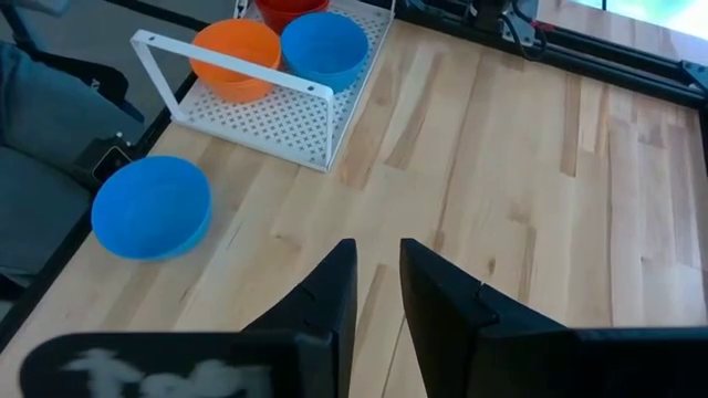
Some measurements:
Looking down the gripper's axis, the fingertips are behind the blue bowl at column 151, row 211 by 28.7 centimetres.
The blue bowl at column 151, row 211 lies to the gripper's left.
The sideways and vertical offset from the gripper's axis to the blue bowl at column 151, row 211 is 24.4 centimetres to the left and 10.6 centimetres down.
